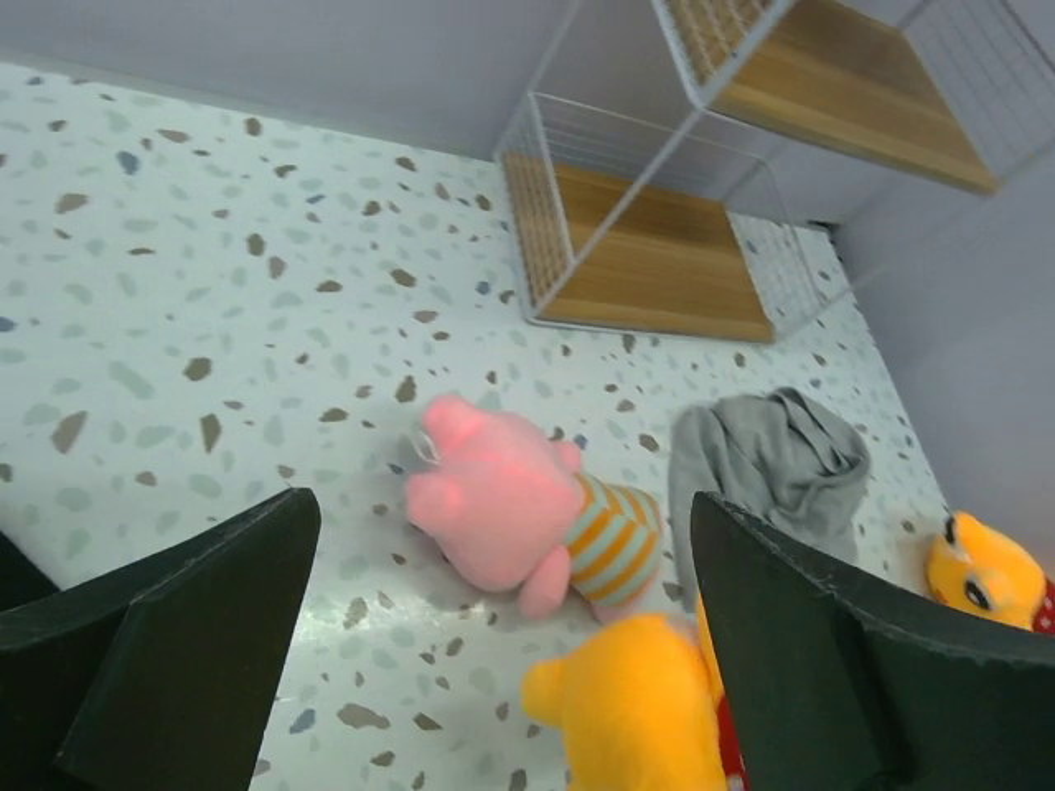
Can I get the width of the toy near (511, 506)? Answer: 6.4 inches.
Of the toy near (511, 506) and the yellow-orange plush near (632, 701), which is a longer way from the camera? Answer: The toy.
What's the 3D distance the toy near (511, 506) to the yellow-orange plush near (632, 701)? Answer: 5.5 inches.
